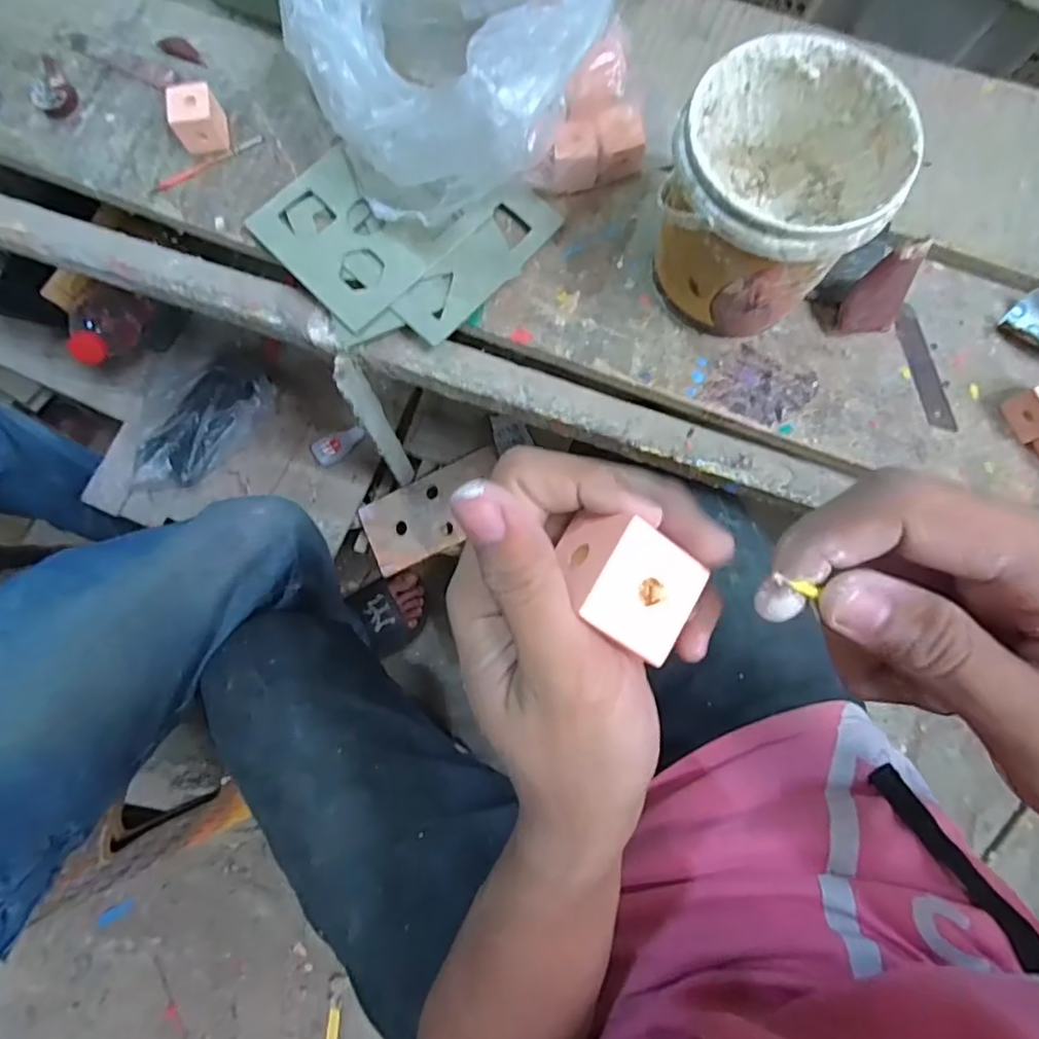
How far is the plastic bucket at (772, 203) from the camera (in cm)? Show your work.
Edges: (766, 34), (764, 332)
Real size parallel to the image plane ~ 18.7 cm
Size in pixels = sqrt((766 - 764)**2 + (332 - 34)**2) = 298 px
Focal length ~ 590 px
Distance from the camera = focal length * real size / size in pixels = 590 * 18.7 / 298 = 37.0 cm
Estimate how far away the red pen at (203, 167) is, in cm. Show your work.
Edges: (154, 190), (264, 138)
Real size parallel to the image plane ~ 9.1 cm
Size in pixels = sqrt((264 - 154)**2 + (190 - 138)**2) = 122 px
Distance from the camera = focal length * real size / size in pixels = 590 * 9.1 / 122 = 44.0 cm
